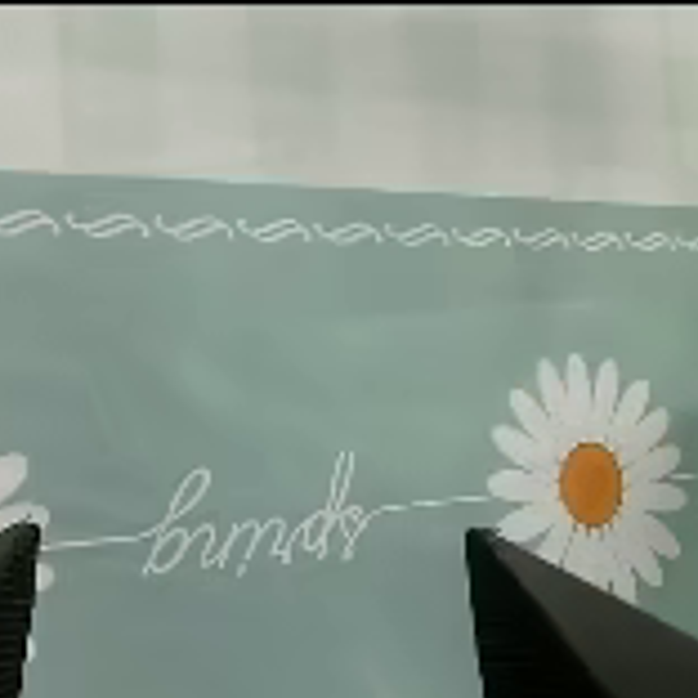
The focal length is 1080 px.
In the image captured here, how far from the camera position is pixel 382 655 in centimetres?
42.8

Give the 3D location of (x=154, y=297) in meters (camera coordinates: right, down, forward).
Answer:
(-0.072, -0.019, 0.398)

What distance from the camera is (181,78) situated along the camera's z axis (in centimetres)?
41.7

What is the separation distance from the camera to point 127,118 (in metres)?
0.40

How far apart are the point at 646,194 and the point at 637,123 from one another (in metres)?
0.04

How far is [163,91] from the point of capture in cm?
41.2

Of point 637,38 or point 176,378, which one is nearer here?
point 176,378

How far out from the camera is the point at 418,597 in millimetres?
441

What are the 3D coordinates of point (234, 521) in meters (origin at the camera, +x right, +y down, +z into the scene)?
(-0.043, 0.065, 0.402)

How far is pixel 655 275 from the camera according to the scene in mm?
540

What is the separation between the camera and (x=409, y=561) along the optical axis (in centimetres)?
44.1

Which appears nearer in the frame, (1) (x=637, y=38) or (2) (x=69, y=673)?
(2) (x=69, y=673)

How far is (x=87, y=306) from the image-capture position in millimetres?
384

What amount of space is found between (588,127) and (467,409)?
158mm

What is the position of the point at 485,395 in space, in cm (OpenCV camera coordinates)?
(5.9, 2.1, 47.4)

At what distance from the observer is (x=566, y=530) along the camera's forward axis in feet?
1.60

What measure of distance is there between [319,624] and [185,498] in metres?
0.07

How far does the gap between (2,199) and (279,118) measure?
0.397 feet

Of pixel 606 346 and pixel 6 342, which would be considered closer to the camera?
pixel 6 342

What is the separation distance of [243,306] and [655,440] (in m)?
0.22

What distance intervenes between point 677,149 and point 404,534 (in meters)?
0.26
